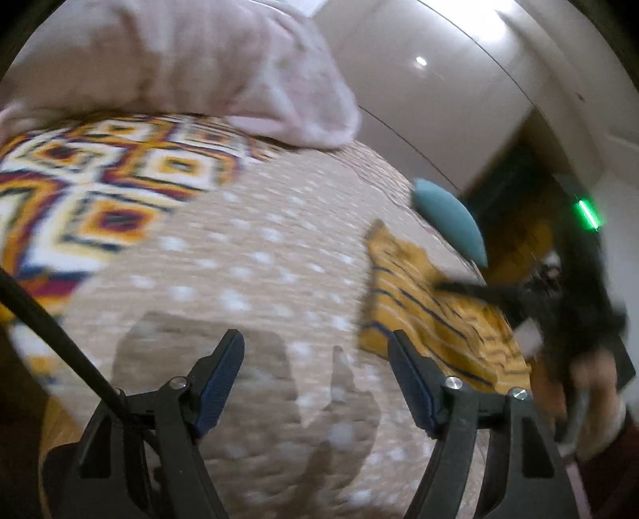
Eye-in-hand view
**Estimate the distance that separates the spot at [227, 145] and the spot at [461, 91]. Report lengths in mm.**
roughly 2268 millimeters

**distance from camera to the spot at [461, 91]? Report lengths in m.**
Around 1.453 meters.

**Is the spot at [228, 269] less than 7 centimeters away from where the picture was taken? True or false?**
False

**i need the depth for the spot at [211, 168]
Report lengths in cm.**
About 25.3 centimeters from the camera.

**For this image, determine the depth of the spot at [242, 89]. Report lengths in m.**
That's 0.339 meters.

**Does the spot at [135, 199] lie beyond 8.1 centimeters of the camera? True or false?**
True

